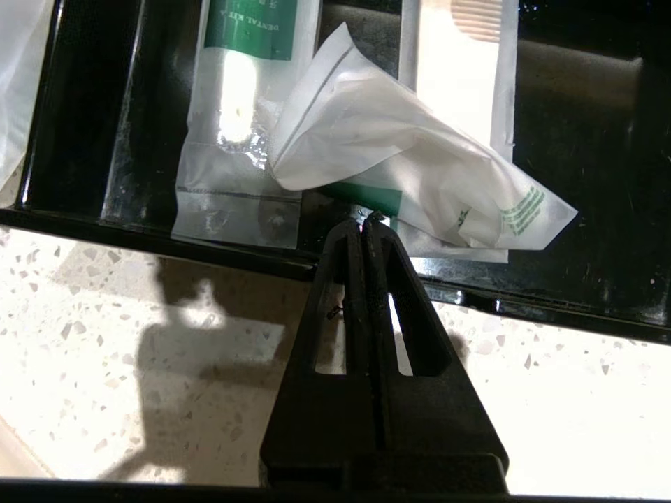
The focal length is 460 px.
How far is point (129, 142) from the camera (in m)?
0.155
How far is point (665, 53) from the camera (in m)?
0.159
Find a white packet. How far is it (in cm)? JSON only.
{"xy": [355, 126], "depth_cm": 12.6}
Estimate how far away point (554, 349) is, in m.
0.161
